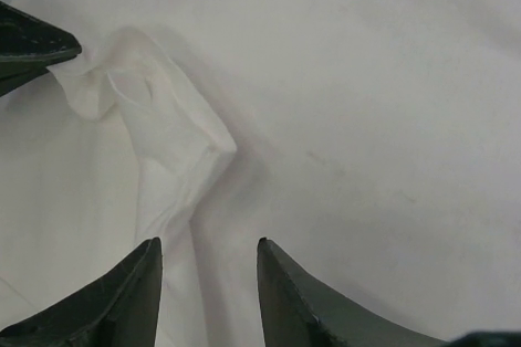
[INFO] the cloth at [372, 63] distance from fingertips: 13.0 centimetres
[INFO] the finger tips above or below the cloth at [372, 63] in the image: below
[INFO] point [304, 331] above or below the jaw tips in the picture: below
